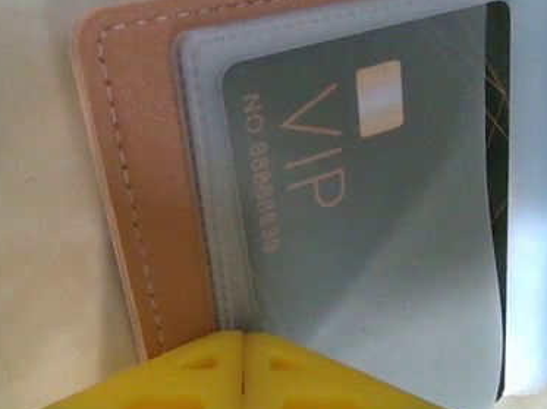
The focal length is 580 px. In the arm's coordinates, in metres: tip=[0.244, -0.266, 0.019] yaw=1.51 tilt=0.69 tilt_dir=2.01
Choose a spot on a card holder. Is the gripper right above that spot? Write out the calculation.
Card holder: pixel (132, 148)
Where the gripper would land: (222, 348)
Gap right in the image ≈ -0.018 m
Gap up in the image ≈ 0.036 m
Image right, in the arm's axes = (cos(yaw), sin(yaw)) = (cos(1.51), sin(1.51)) = (0.061, 0.998)
Image up, in the arm's axes = (-sin(yaw), cos(yaw)) = (-0.998, 0.061)
Move = gap right × image right + gap up × image up = -0.018 × (0.061, 0.998) + 0.036 × (-0.998, 0.061) = (-0.037, -0.016) m
Goal = tip + move = (0.244, -0.266) + (-0.037, -0.016) = (0.207, -0.282) m
Length of the move = √((-0.037)² + (-0.016)²) = 0.040 m
Lined up (within 0.02 m)? 0.040 ≥ 0.02, so no
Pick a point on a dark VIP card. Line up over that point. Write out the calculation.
Dark VIP card: pixel (365, 192)
Where the gripper would land: (222, 348)
Gap right in the image ≈ 0.019 m
Gap up in the image ≈ 0.027 m
Image right, in the arm's axes = (cos(yaw), sin(yaw)) = (cos(1.51), sin(1.51)) = (0.061, 0.998)
Image up, in the arm's axes = (-sin(yaw), cos(yaw)) = (-0.998, 0.061)
Move = gap right × image right + gap up × image up = 0.019 × (0.061, 0.998) + 0.027 × (-0.998, 0.061) = (-0.026, 0.021) m
Goal = tip + move = (0.244, -0.266) + (-0.026, 0.021) = (0.218, -0.245) m
Length of the move = √((-0.026)² + 0.021²) = 0.033 m
Lined up before moving (within 0.02 m)? 0.033 ≥ 0.02, so no
